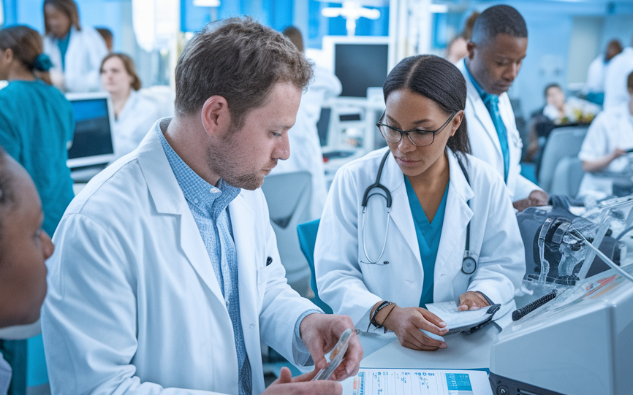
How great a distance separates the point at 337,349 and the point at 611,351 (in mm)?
470

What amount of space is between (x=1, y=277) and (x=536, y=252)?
1349 mm

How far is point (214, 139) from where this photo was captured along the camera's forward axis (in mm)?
1217

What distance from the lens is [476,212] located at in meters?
1.76

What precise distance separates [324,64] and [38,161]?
11.4ft

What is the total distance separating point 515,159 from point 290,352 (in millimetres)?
1651

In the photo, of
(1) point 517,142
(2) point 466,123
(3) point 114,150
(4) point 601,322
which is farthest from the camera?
(3) point 114,150

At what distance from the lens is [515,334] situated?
3.76ft

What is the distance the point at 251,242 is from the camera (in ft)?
4.56

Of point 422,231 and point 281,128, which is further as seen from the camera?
point 422,231

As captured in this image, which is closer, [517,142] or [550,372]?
[550,372]

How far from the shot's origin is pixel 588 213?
1694 millimetres

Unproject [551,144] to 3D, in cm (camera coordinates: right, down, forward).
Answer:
(160, -37, 426)

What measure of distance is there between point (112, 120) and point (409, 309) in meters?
2.73

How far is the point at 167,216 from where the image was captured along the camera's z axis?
121cm

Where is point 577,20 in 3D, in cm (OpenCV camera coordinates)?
(565, -385, 1345)

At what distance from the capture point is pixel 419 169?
1704 mm

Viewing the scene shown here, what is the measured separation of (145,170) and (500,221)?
1025 mm

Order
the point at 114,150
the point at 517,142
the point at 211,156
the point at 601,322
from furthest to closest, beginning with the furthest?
the point at 114,150 → the point at 517,142 → the point at 211,156 → the point at 601,322

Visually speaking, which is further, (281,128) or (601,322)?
(281,128)

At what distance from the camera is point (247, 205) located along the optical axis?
4.75ft

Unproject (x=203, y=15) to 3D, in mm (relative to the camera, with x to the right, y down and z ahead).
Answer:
(-1350, -2175, 7264)

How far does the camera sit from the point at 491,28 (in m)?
2.41
